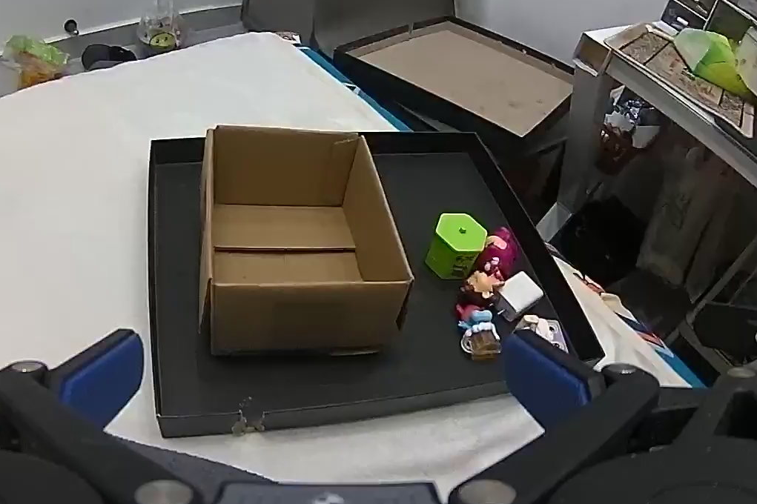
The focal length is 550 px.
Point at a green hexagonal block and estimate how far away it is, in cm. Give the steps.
Location: (457, 241)
Edges: (445, 279), (467, 214)
Apparent size = √((467 - 445)² + (279 - 214)²) = 69 px
Real size ≈ 7.0 cm
Distance from the camera = focal length × real size / apparent size = 550 × 7.0 / 69 = 55.8 cm
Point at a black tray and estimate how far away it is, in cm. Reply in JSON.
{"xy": [432, 174], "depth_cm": 68.3}
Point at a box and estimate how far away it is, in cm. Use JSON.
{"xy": [304, 264], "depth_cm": 52.9}
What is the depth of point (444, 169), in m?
0.693
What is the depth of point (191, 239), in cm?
54.0
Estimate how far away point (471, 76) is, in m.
0.966
